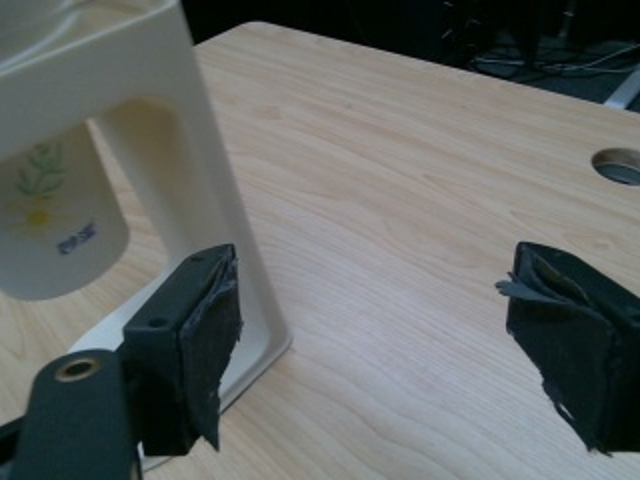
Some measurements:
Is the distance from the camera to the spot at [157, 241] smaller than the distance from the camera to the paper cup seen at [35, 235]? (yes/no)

No.

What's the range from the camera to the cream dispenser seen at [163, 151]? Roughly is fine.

About 7 inches.

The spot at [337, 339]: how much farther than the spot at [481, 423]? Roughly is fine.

About 2 inches.

